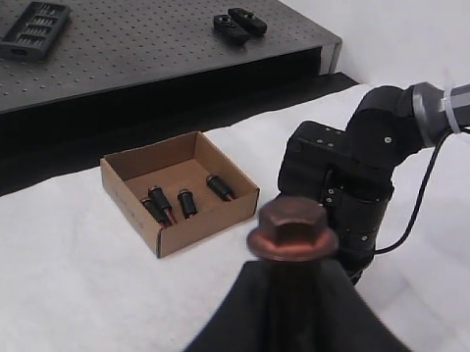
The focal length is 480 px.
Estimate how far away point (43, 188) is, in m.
0.646
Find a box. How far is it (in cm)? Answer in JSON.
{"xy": [179, 164], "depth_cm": 72.8}
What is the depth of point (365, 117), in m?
0.426
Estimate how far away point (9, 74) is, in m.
0.725
